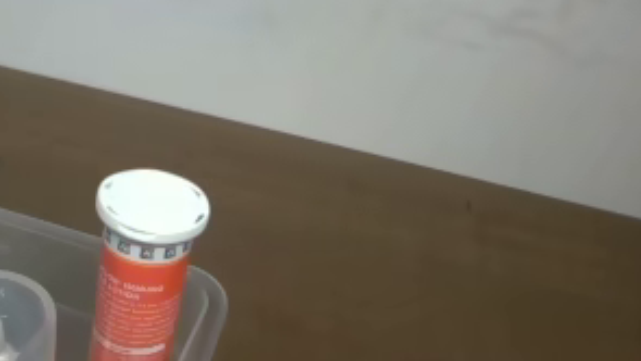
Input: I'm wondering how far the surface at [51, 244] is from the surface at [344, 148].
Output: About 41.4 cm
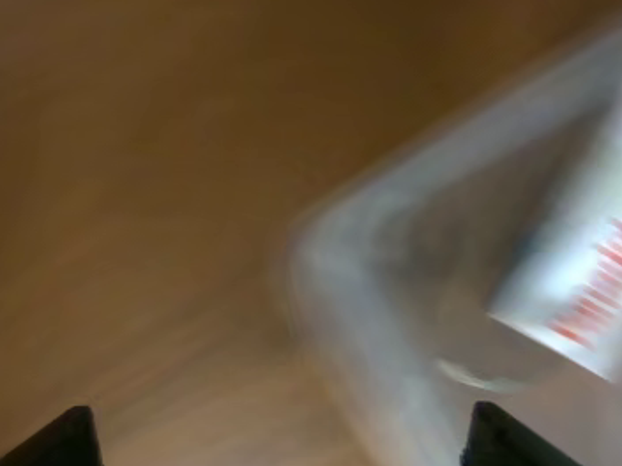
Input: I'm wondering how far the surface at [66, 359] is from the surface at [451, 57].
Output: About 23.7 cm
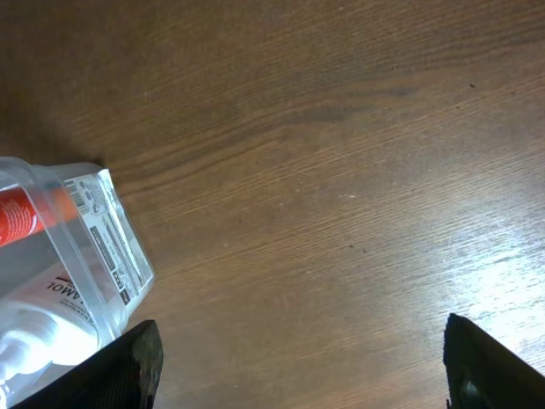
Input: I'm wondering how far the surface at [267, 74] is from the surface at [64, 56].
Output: About 15.2 cm
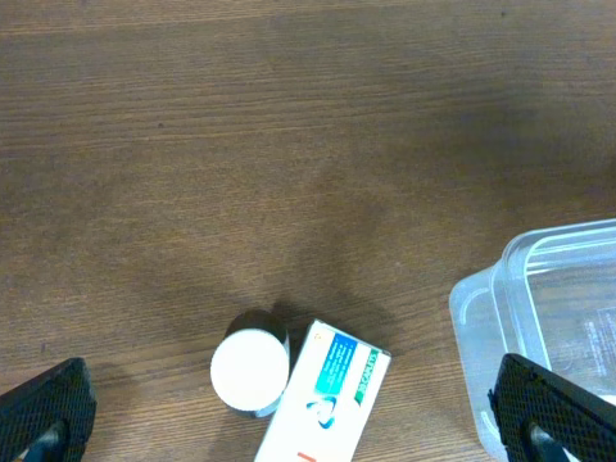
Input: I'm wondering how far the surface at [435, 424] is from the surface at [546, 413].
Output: About 20.6 cm
